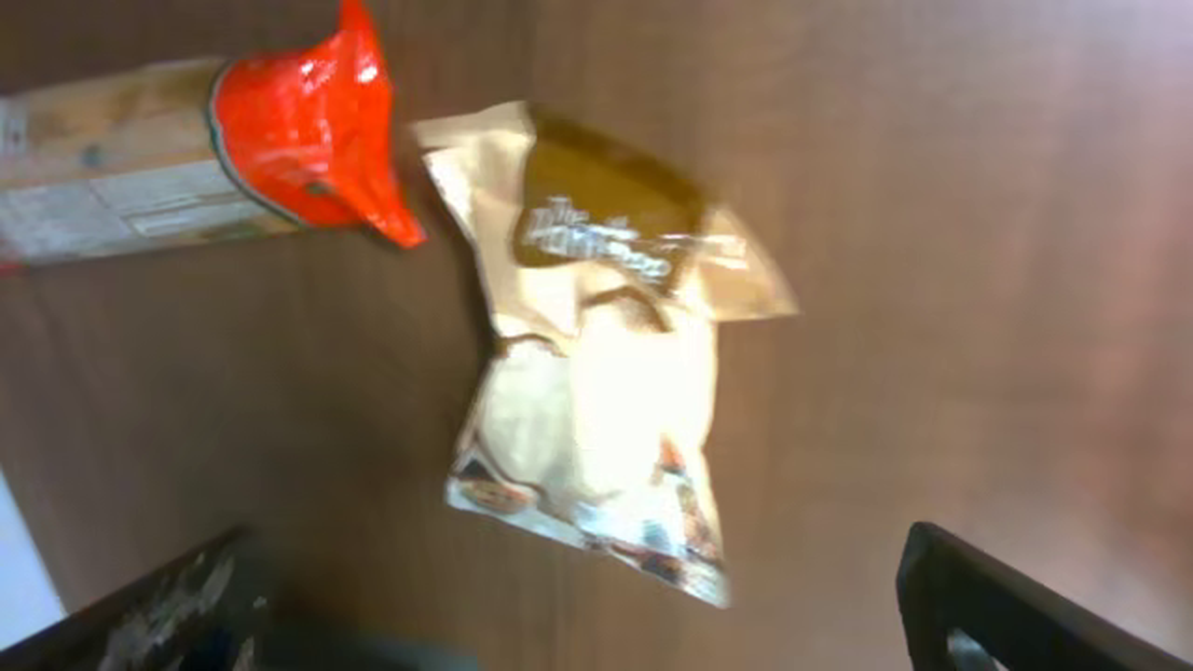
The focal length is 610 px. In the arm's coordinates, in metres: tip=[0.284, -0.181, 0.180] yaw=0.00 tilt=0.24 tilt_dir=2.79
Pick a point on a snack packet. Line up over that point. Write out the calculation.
Snack packet: at (623, 261)
Where the gripper would land: (676, 306)
Error right in the picture: about -0.018 m
Error up in the picture: about 0.016 m
Picture right, in the arm's axes = (cos(yaw), sin(yaw)) = (cos(0.00), sin(0.00)) = (1.000, 0.000)
Picture up, in the arm's axes = (-sin(yaw), cos(yaw)) = (0.000, 1.000)
Move = error right * picture right + error up * picture up = -0.018 * (1.000, 0.000) + 0.016 * (0.000, 1.000) = (-0.018, 0.016) m
New position = tip + move = (0.284, -0.181) + (-0.018, 0.016) = (0.266, -0.165) m
Length of the move = sqrt((-0.018)^2 + 0.016^2) = 0.024 m
Lined up to begin with (within 0.02 m)? 0.024 >= 0.02, so no
